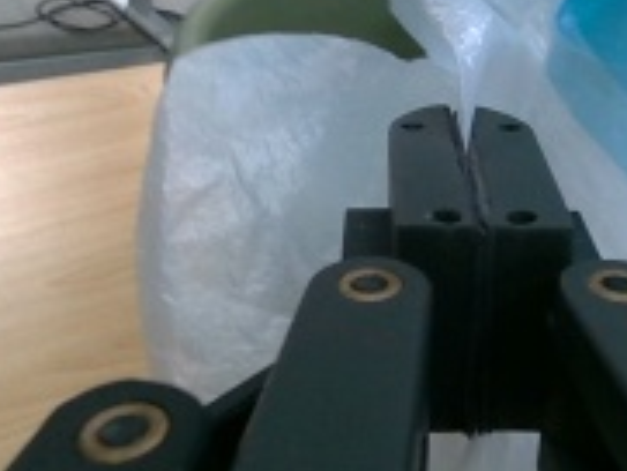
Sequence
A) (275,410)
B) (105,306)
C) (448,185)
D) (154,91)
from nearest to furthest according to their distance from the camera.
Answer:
(275,410)
(448,185)
(105,306)
(154,91)

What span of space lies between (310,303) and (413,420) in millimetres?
19

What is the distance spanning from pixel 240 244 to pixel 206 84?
4.8 cm

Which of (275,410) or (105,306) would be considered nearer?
(275,410)

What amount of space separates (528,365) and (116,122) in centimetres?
48.9

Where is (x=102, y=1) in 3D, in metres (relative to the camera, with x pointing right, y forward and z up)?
(-0.595, 2.196, 0.669)

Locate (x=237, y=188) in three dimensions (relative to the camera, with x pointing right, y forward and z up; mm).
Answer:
(-16, 164, 10)

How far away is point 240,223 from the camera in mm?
157

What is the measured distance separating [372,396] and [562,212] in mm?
38

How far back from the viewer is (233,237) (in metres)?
0.15

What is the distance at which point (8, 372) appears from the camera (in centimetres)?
35.3

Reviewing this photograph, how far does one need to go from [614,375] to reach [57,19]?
2.23 metres

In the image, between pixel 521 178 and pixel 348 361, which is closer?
pixel 348 361

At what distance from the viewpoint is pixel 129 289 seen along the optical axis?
15.98 inches

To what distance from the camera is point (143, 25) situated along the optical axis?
2.13m

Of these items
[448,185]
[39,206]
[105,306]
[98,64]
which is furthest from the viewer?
[98,64]

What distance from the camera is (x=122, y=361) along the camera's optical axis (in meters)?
0.37

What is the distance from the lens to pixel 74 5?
7.179 ft

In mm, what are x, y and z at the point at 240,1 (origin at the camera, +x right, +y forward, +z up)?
(-22, 229, 71)

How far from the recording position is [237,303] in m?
0.14

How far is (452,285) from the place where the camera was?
0.09m

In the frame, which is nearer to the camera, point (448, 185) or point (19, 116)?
point (448, 185)

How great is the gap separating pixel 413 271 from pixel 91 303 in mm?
338
